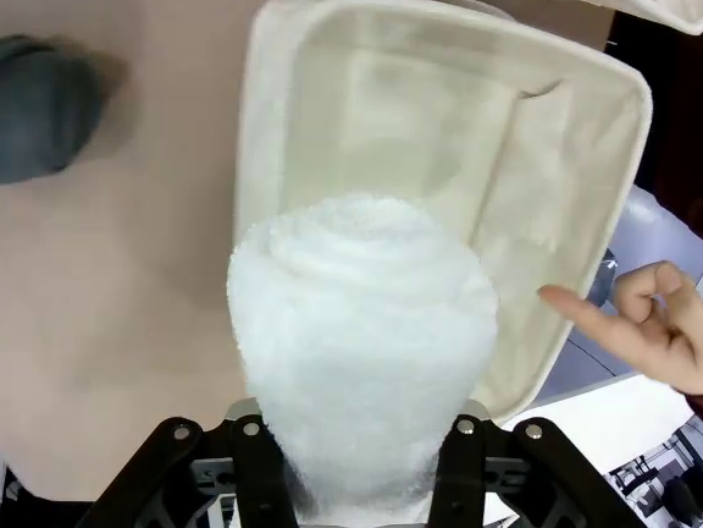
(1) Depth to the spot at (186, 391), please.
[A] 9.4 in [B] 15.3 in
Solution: [B] 15.3 in
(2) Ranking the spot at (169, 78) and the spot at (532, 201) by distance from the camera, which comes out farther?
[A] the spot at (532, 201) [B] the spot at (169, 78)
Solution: [A] the spot at (532, 201)
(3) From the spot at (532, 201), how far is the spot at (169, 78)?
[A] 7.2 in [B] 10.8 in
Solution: [B] 10.8 in
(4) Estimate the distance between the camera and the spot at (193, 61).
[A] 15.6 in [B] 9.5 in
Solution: [B] 9.5 in
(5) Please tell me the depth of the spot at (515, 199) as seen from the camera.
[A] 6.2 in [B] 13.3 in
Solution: [B] 13.3 in
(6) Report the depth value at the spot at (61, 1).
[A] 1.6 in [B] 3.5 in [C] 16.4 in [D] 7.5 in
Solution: [D] 7.5 in
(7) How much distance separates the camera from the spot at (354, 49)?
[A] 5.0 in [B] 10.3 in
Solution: [B] 10.3 in
